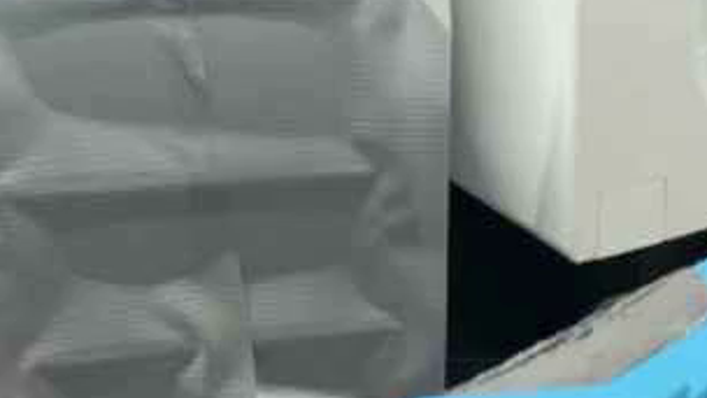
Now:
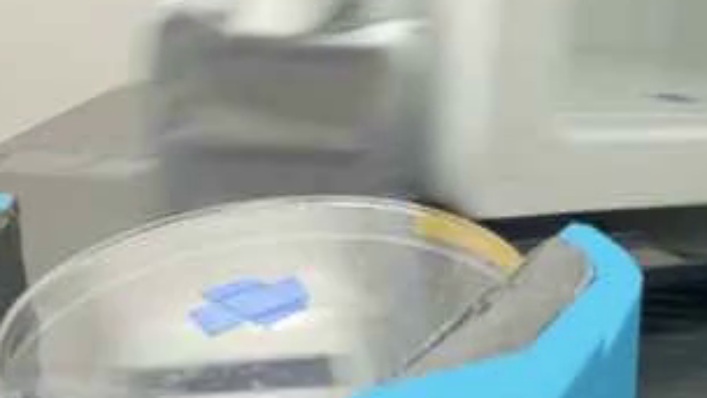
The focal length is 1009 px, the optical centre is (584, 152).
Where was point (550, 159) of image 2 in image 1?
[694, 142]
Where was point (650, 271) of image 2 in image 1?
out of view
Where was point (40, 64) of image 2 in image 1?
out of view
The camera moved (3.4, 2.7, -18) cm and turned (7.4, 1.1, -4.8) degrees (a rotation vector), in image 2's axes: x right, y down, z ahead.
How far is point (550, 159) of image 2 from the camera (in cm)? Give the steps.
Same point in image 1: (694, 142)
Lens distortion: small
Corrected for the turn = (694, 142) rotated by (-7.4, -1.1, 4.8) degrees = (670, 281)
Parallax in y = 281 - 159 = 122 px
Pixels from centre = 281 - 152 = 129 px
Depth = (focal length * move down - pixels from centre * move ahead) / parallax = (1009 * 2.7 - 129 * (-18)) / 122 = (2724.3 - (-2322)) / 122 = 5046.3 / 122 = 41.4 cm
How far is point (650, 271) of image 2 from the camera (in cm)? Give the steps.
Same point in image 1: out of view, so can't triangulate
Depth by eye: about 40.0 cm
